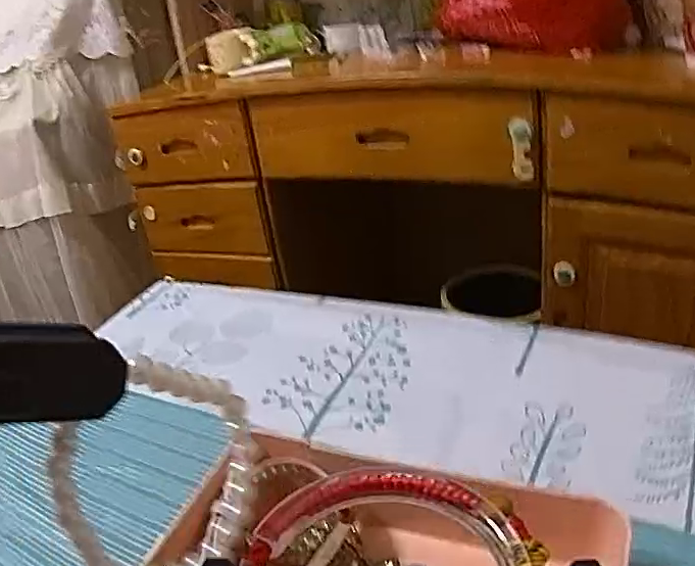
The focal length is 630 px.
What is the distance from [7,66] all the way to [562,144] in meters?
1.236

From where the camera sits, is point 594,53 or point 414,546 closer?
point 414,546

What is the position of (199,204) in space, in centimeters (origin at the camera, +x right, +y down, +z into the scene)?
(-29.2, -16.0, 121.2)

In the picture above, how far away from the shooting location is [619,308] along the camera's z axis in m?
0.924

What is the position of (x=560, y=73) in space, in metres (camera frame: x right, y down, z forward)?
(0.299, -0.317, 0.842)

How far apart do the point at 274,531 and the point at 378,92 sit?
900 millimetres

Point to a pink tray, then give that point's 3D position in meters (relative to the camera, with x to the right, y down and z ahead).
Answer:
(588, 521), at (0.095, 0.092, 0.220)

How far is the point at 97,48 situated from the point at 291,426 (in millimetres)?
1229

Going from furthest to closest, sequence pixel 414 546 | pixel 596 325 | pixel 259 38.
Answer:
pixel 259 38 > pixel 596 325 > pixel 414 546

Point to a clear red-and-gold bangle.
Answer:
(389, 511)

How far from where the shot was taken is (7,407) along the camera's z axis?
4.54 inches

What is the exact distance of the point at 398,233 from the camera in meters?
1.468

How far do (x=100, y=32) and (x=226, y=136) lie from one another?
47.8 cm

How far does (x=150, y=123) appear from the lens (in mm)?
1165

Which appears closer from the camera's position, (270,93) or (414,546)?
(414,546)

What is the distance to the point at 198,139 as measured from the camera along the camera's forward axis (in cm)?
114.0

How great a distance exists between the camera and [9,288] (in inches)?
58.49

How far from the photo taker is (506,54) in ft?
3.225

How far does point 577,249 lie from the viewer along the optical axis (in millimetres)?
916
